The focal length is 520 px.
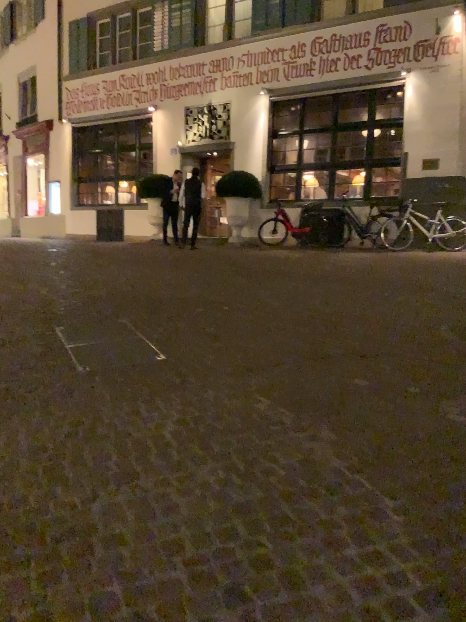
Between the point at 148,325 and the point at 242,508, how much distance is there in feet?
9.59

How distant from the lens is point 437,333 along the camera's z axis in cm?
453

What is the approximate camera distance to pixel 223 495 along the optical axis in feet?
7.34

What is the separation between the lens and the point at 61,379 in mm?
3549

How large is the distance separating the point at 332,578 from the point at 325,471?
684 mm

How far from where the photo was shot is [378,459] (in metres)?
2.54

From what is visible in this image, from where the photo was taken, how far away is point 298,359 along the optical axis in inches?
157

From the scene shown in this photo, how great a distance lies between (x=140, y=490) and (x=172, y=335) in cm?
239

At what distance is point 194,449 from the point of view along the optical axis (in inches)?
103

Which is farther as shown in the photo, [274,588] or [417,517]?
[417,517]

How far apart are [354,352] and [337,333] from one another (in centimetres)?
52

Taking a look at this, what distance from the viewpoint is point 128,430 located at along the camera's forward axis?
282 cm

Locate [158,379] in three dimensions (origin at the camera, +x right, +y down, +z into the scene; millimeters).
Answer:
(-513, 516, 3568)

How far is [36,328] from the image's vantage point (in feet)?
15.5

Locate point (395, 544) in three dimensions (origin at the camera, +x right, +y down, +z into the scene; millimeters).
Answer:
(614, 901, 1941)

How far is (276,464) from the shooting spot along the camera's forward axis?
2494mm

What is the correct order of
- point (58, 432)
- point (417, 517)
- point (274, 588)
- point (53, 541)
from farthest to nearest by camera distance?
point (58, 432) → point (417, 517) → point (53, 541) → point (274, 588)

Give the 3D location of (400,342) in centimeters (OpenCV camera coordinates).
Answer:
(141, 32, 433)

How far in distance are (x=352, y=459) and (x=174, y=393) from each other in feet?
4.10

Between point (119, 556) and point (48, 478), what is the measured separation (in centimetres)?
65

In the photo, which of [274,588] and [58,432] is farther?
[58,432]

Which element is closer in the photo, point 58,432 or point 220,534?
point 220,534

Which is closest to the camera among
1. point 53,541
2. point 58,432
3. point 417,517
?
point 53,541
